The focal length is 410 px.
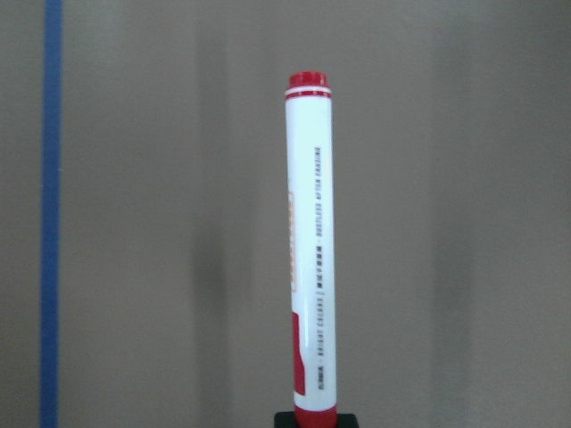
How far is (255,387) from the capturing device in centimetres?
22.7

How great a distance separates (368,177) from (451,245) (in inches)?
2.35

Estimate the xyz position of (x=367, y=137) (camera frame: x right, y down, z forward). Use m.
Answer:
(0.045, -0.043, 0.230)

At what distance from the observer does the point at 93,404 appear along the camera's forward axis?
22.4 cm

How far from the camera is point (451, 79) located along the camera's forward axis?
0.232 m

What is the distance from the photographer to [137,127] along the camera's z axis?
0.227 metres

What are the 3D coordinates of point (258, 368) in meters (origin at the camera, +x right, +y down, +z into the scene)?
(-0.015, 0.084, 0.227)

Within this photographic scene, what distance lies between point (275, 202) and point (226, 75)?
7.5 cm

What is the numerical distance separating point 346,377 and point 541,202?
0.480 ft

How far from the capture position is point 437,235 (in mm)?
231

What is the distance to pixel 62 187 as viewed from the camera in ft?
0.740

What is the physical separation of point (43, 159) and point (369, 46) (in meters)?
0.190

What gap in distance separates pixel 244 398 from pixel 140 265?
0.092 meters

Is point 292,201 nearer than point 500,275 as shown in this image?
Yes

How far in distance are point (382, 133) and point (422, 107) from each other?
0.027 meters

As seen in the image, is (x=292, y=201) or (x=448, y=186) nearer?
(x=292, y=201)

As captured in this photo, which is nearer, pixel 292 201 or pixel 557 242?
pixel 292 201

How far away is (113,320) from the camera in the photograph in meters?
0.225

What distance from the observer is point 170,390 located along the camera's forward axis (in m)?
0.226

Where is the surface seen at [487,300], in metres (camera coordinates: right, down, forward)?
(0.113, 0.048, 0.231)

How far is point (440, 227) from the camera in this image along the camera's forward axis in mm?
231
